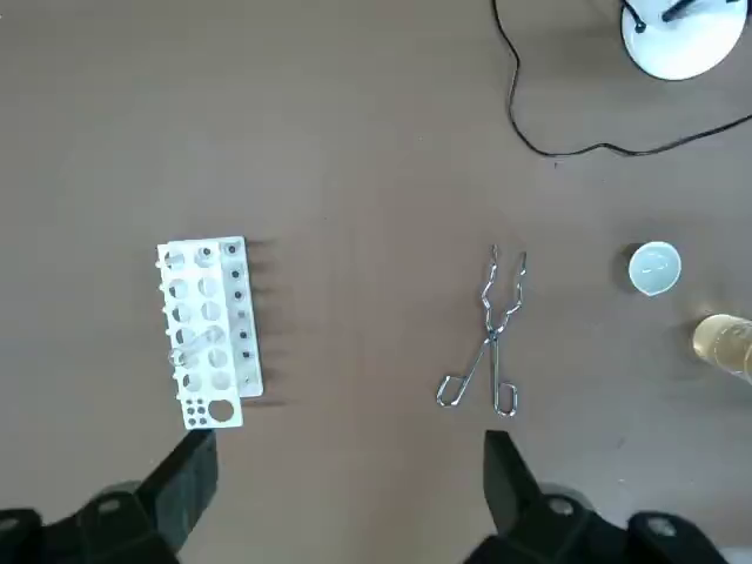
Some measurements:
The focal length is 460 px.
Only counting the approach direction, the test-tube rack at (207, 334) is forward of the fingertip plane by 360 mm.
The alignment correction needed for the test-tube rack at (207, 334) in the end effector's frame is 194 mm left and 48 mm down.
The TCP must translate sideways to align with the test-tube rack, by 194 mm left.
